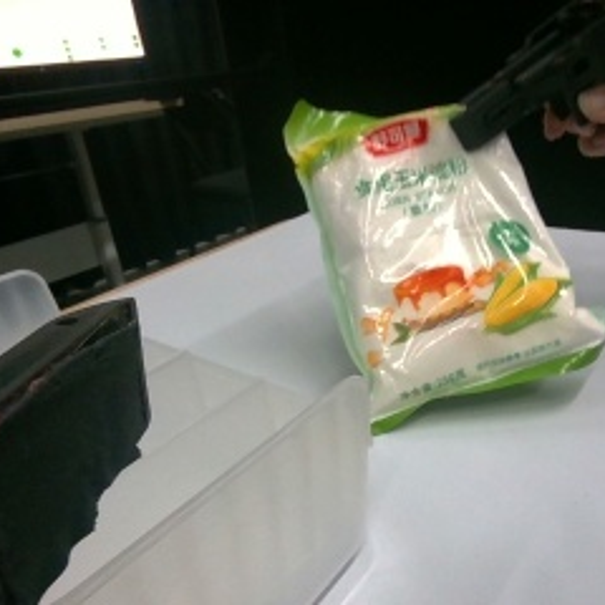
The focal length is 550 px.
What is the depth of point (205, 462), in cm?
22.1
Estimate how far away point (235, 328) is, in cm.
43.1
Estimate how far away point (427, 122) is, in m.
0.331
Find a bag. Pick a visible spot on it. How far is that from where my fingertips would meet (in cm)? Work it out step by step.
Where the fingertips would meet: at (409, 339), depth ≈ 11.4 cm
Bag: at (447, 253), depth ≈ 31.3 cm
Forward = object depth − fingertip depth = 31.3 − 11.4 = 19.9 cm
Right of the fingertips ≈ 3.8 cm
Down from the fingertips ≈ -3.6 cm
Distance = √(forward² + right² + down²) = √(19.9² + 3.8² + (-3.6)²) = 20.6 cm
